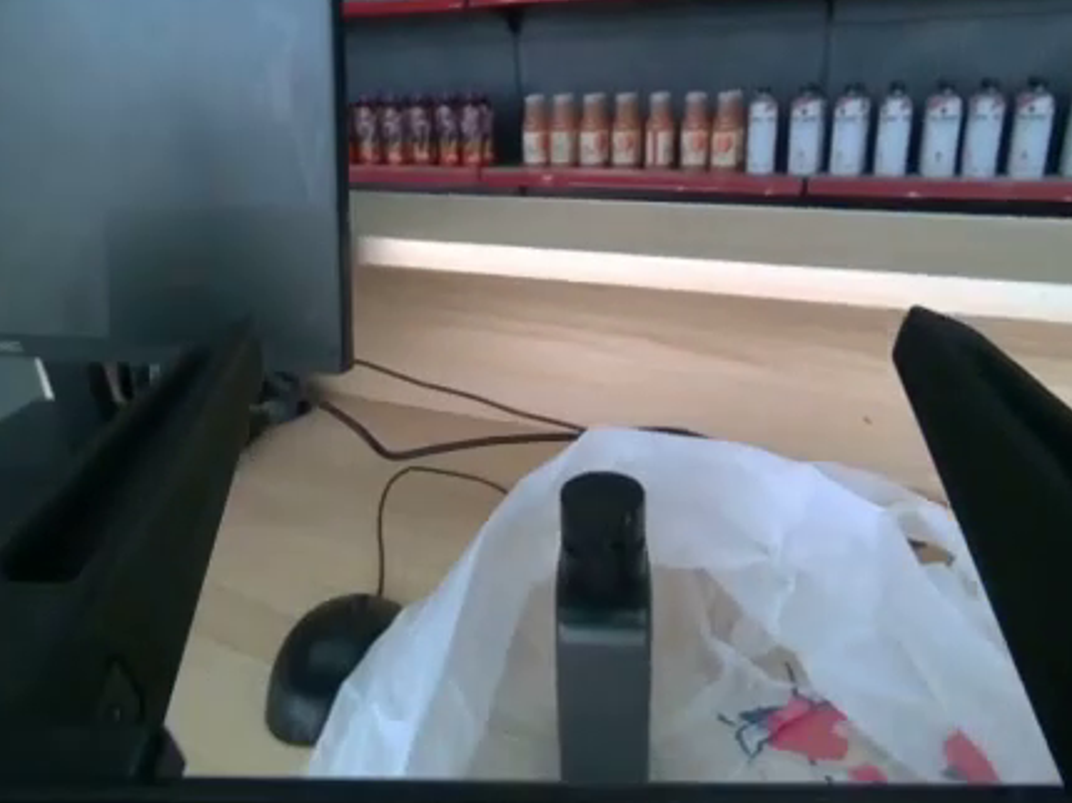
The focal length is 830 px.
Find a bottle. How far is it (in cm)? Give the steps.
Location: (602, 634)
Edge pixels: (557, 627), (649, 627)
Size in the image = 649 - 557 = 92 px
Actual size ≈ 3.3 cm
Distance = focal length * actual size / size in the image = 830 * 3.3 / 92 = 29.8 cm
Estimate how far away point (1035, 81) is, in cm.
166.5
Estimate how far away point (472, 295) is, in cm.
62.5
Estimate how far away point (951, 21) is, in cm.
169.1
